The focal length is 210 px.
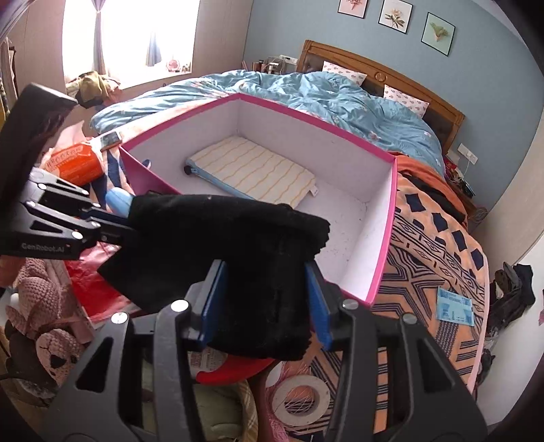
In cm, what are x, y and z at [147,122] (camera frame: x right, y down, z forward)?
(-29.5, -23.1, 43.4)

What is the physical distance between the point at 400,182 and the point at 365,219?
0.717ft

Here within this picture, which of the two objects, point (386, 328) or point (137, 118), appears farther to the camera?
point (137, 118)

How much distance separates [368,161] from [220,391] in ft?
1.101

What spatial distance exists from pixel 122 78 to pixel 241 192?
2437 mm

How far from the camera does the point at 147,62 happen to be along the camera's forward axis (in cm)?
162.0

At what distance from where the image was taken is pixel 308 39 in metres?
1.636

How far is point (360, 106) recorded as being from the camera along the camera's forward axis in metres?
1.076

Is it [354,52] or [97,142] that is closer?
[97,142]

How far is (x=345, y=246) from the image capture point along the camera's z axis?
0.886ft

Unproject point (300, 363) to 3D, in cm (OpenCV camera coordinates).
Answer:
(3.7, 15.1, 16.8)

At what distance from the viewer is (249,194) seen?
282 millimetres

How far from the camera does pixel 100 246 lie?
0.594 feet

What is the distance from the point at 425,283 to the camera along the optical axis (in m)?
0.237

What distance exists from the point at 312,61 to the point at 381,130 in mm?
1335

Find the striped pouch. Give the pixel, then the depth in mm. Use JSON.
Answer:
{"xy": [255, 171], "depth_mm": 321}

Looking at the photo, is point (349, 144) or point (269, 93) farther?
point (269, 93)

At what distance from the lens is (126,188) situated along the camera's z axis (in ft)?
0.922
